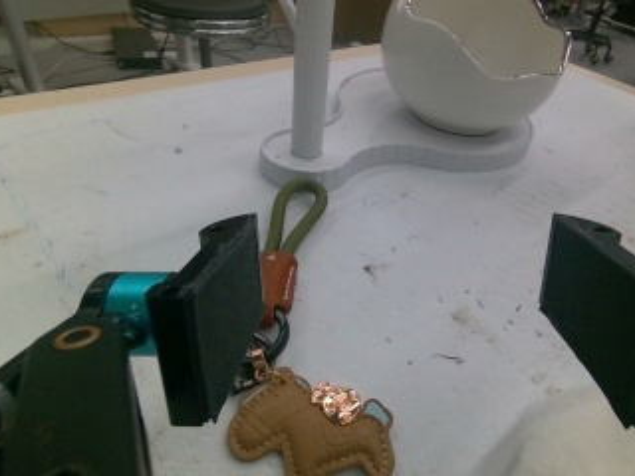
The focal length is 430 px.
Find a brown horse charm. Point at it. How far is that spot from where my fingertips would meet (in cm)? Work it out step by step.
Where the fingertips would meet: at (402, 266), depth ≈ 11.4 cm
Brown horse charm: at (282, 423), depth ≈ 15.1 cm
Ahead = object depth − fingertip depth = 15.1 − 11.4 = 3.7 cm
Right of the fingertips ≈ -3.9 cm
Down from the fingertips ≈ 5.8 cm
Total distance = √(ahead² + right² + down²) = √(3.7² + (-3.9)² + 5.8²) = 7.9 cm
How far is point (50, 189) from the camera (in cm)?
23.5
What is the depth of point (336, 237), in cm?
24.0
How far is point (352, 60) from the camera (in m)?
0.481
